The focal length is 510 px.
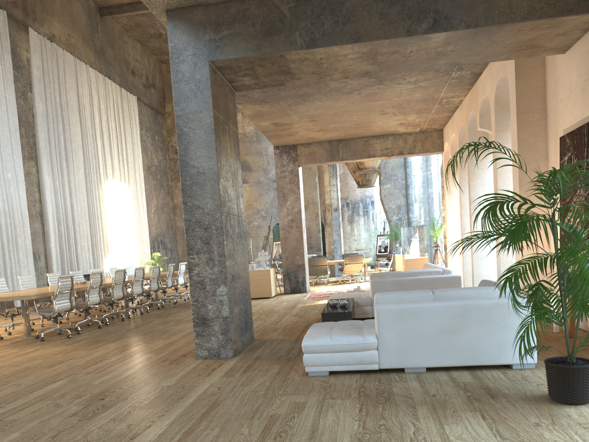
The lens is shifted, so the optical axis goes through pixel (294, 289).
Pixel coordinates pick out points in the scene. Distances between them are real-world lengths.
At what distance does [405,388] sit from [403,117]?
842 centimetres

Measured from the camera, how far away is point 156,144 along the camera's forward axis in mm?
25744

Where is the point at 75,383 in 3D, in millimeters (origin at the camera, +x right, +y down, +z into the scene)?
(-2183, 937, 5029)

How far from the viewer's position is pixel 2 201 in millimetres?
14222

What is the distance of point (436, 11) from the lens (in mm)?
5121

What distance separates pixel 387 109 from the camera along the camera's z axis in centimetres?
1019

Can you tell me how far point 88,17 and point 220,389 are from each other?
20.6m

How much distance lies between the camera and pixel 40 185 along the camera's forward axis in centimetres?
1616

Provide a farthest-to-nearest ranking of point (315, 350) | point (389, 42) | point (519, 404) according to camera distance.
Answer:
point (389, 42)
point (315, 350)
point (519, 404)

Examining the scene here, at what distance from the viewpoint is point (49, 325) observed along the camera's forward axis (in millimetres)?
10112

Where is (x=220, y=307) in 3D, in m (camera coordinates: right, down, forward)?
(-0.84, 0.21, 5.70)

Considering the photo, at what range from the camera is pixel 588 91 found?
17.9 feet

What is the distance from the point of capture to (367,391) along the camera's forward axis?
4.07 m

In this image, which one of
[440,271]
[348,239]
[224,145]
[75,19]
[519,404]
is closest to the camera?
[519,404]

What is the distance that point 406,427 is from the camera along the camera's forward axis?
3206 mm

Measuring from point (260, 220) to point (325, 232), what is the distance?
11.6ft

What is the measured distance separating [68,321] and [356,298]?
634 centimetres

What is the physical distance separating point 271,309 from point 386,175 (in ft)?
35.6

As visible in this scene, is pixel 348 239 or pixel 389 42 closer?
pixel 389 42

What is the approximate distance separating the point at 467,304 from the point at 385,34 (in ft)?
9.61

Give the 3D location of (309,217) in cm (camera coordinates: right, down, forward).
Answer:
(61, -284, 2007)

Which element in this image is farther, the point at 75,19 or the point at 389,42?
the point at 75,19

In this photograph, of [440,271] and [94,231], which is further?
[94,231]
